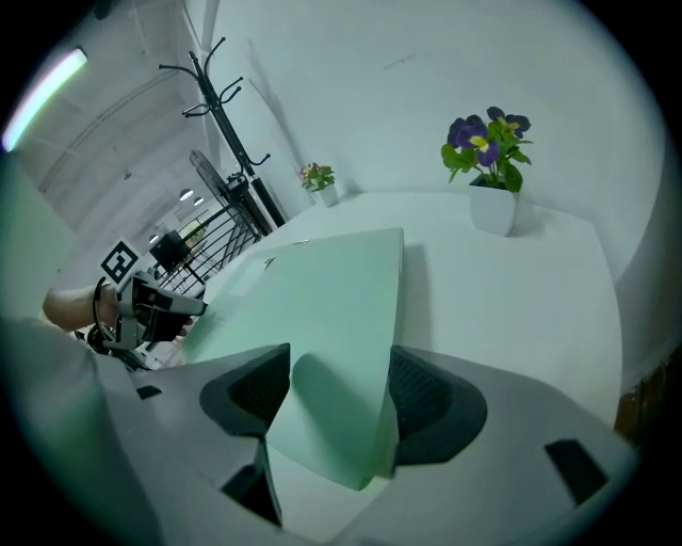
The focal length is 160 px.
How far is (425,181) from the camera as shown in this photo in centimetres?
33.8

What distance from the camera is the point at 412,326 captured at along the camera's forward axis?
0.468 ft

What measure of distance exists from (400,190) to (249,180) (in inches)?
25.51

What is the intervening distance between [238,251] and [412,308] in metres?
3.930

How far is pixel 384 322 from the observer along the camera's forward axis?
0.330 ft

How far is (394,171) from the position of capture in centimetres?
38.3

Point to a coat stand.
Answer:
[218, 97]

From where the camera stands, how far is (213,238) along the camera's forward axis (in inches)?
112.50

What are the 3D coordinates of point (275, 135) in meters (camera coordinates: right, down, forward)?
(-0.334, -0.679, 0.645)

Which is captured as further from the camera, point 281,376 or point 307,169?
point 307,169

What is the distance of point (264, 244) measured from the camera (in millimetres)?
513

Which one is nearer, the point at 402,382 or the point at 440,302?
the point at 402,382

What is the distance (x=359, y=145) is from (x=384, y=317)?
0.498m

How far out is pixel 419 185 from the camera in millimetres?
356

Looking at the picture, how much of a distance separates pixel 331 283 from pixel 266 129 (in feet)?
3.277

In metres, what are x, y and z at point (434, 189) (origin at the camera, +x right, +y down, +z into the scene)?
(0.223, -0.192, 0.331)

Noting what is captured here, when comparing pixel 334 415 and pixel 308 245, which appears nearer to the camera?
pixel 334 415

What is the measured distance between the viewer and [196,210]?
4384mm
